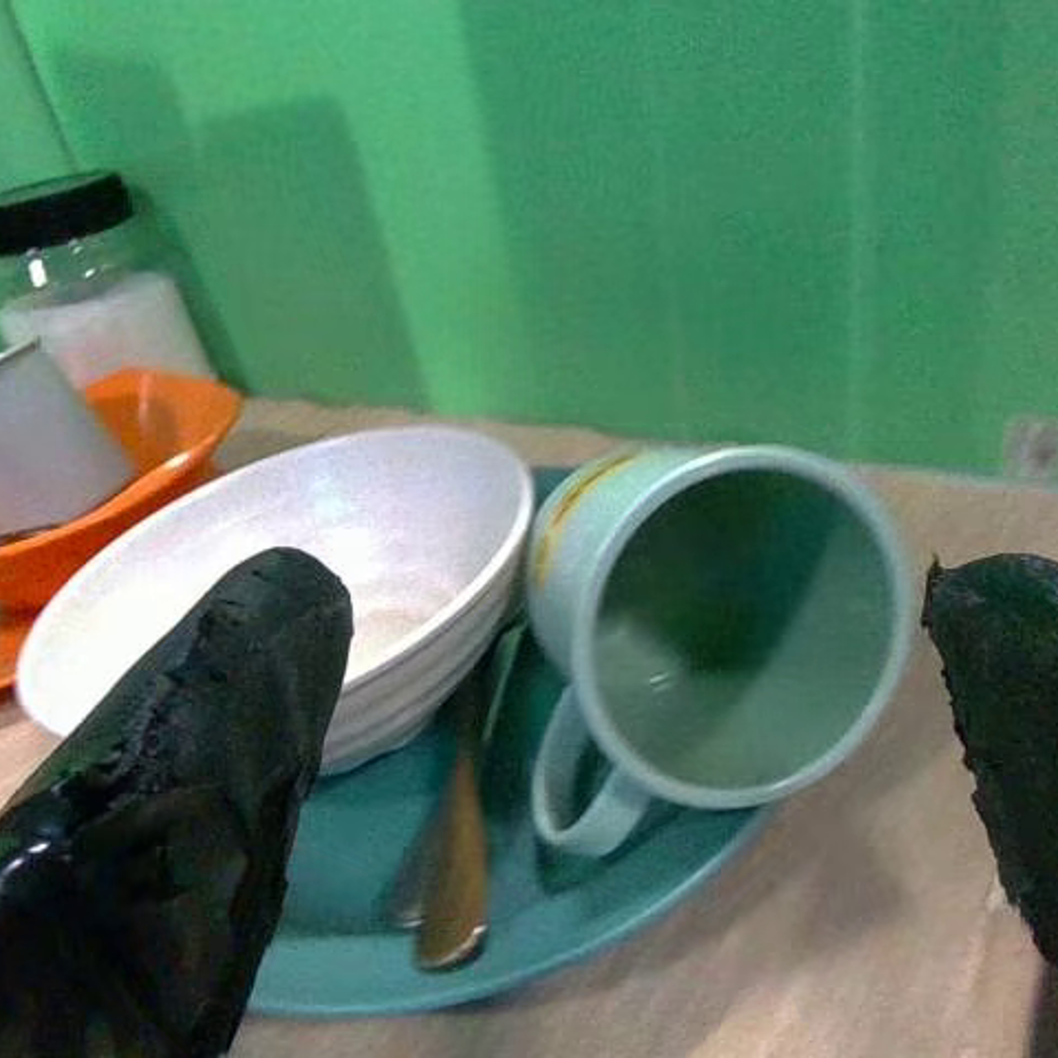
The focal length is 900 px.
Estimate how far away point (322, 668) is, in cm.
9.2
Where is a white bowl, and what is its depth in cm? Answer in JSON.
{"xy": [415, 512], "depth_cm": 30.3}
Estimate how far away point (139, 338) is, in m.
0.520
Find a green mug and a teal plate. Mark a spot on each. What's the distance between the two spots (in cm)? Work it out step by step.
Green mug: pixel (748, 666), depth ≈ 23.6 cm
Teal plate: pixel (338, 959), depth ≈ 20.4 cm
Gap across the image ≈ 11.7 cm
Depth gap = 23.6 − 20.4 = 3.2 cm
Distance = √(gap across the image² + depth gap²) = √(11.7² + 3.2²) = 12.1 cm
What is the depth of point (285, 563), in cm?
9.3
